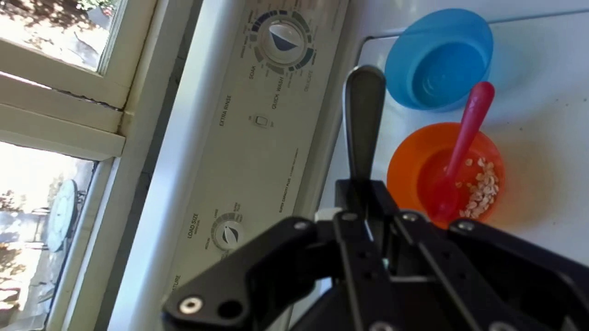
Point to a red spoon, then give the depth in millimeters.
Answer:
[472, 115], 328 millimeters

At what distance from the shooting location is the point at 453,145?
38.3 cm

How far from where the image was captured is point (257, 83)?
0.474m

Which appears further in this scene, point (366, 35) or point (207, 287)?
point (366, 35)

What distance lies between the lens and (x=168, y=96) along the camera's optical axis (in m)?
0.597

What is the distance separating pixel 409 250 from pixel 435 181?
0.316 metres

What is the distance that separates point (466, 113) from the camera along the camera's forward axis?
0.333 m

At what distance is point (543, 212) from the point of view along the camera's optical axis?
32.4 cm

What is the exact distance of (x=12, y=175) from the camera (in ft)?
1.814

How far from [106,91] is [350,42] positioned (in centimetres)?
41.1

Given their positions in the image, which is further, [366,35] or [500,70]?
[366,35]

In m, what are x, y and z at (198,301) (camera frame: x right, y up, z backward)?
(-0.025, -0.034, -0.085)

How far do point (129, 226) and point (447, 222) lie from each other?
50.2cm

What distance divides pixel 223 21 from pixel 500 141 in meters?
0.371

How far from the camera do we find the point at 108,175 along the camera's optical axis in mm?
578

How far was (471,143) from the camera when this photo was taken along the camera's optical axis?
0.347 meters

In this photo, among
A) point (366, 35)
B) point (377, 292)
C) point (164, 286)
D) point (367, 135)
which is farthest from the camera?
point (366, 35)

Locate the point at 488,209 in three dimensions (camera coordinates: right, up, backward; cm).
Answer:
(19.6, -4.4, -34.7)
